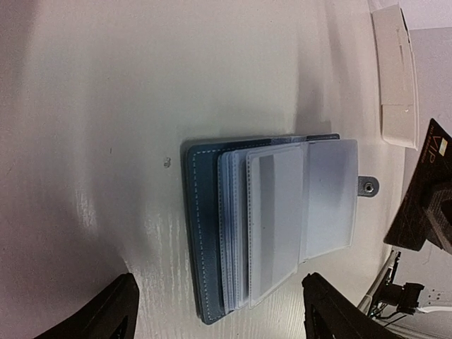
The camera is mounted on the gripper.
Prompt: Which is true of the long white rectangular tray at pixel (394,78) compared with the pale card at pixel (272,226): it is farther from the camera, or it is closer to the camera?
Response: farther

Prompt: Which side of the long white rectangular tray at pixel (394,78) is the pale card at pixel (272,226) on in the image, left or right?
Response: left

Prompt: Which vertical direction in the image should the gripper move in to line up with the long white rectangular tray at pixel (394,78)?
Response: up

